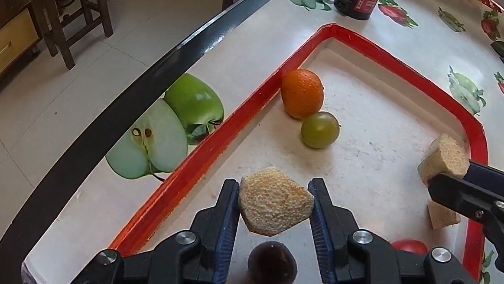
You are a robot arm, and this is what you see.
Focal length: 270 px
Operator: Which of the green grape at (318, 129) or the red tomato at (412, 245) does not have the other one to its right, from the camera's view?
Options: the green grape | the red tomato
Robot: the red tomato
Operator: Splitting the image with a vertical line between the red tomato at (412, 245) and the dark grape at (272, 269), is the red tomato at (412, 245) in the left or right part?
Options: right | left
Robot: right
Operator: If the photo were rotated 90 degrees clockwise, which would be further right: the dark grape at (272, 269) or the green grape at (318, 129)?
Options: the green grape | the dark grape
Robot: the green grape
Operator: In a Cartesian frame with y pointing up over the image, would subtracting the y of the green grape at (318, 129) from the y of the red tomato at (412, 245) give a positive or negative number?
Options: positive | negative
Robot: negative
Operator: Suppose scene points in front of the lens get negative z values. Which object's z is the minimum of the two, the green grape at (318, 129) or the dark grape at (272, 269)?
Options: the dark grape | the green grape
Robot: the green grape
